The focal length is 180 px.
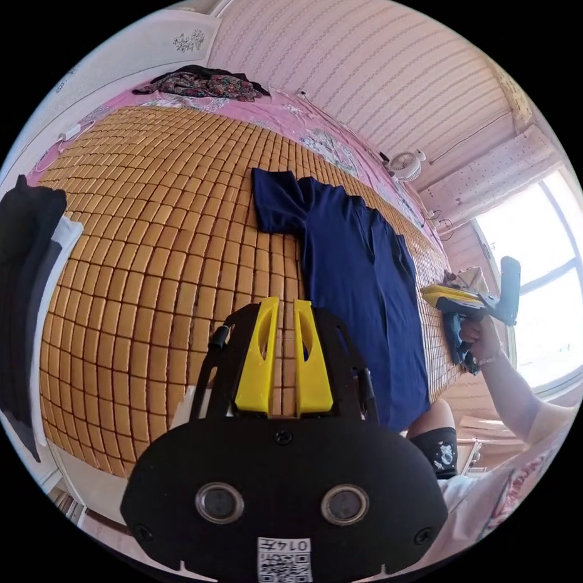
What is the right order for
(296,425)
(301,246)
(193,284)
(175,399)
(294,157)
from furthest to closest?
(294,157) → (301,246) → (193,284) → (175,399) → (296,425)

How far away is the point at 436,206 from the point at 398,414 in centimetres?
218.0

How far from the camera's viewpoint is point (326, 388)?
0.065 meters

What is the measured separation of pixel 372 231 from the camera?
18.14 inches

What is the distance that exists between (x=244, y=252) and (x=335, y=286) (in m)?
0.164

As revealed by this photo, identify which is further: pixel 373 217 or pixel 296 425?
pixel 373 217

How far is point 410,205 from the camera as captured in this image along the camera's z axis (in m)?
0.929

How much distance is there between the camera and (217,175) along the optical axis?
0.275 metres

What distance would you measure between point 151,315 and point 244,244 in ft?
0.527

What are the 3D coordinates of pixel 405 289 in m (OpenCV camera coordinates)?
(0.343, -0.007, 0.465)

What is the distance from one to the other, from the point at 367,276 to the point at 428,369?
0.391m

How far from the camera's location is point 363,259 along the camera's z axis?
38.8 centimetres

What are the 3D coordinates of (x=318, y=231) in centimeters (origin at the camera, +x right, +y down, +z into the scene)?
(5.2, -11.7, 33.3)

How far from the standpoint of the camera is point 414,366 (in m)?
0.377

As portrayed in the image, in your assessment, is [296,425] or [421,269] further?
[421,269]

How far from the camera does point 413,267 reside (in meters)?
0.532

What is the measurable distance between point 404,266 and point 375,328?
310 millimetres

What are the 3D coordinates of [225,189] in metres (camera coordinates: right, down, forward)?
(-0.117, -0.181, 0.272)

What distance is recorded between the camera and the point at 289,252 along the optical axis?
11.52 inches

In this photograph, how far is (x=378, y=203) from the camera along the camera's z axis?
600 mm

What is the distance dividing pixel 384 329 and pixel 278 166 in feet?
1.464

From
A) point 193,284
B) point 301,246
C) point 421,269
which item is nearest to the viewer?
point 193,284

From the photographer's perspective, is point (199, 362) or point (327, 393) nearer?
point (327, 393)
